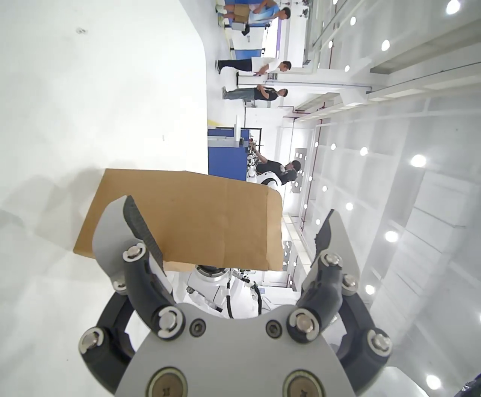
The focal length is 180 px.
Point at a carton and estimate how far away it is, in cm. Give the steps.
Location: (188, 214)
Opposite edges: (177, 262), (184, 171)
Size in the image = √((184 - 177)² + (262 - 171)²) = 91 px
True size ≈ 7.8 cm
Distance from the camera = focal length × true size / size in the image = 180 × 7.8 / 91 = 15.4 cm
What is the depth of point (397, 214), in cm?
424.2
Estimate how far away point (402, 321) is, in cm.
398.0
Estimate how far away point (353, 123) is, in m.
5.308
